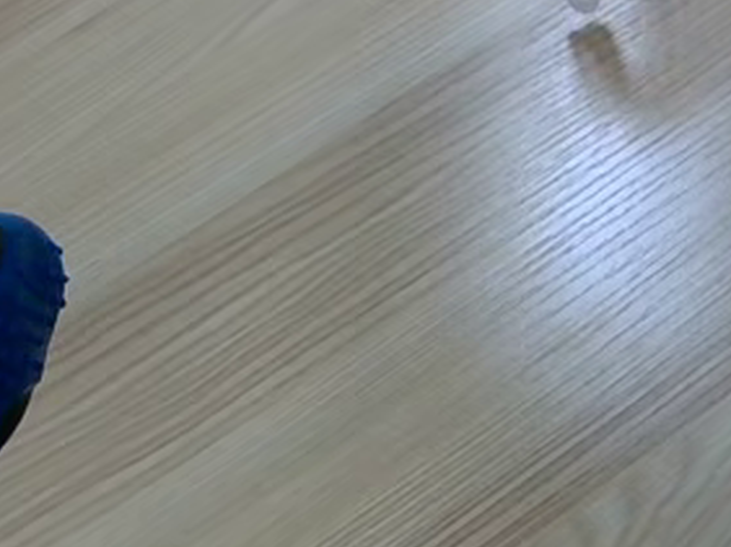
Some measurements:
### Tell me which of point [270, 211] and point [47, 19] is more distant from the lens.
point [47, 19]

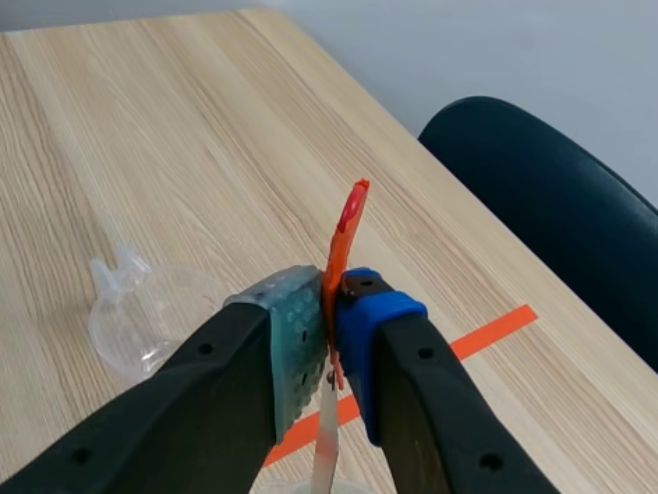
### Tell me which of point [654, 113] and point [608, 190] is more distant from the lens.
point [654, 113]

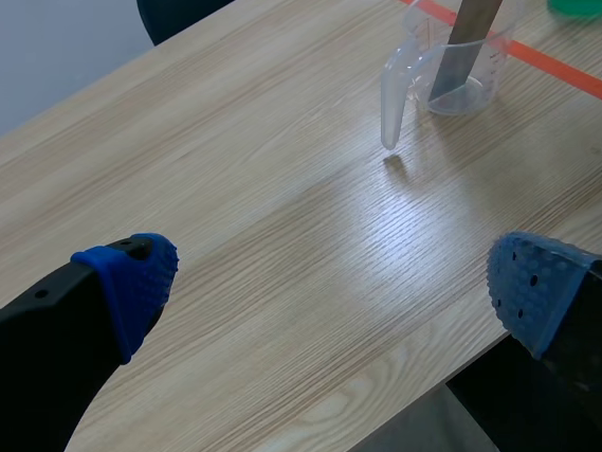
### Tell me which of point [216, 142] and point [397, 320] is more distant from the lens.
point [216, 142]

